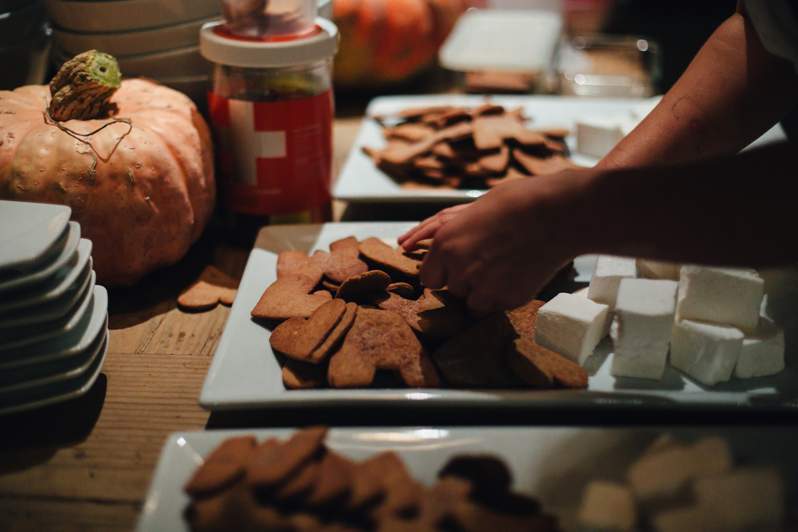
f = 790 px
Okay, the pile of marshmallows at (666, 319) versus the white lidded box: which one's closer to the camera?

The pile of marshmallows.

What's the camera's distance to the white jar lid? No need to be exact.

57 cm.

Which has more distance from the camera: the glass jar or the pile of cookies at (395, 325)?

The glass jar.

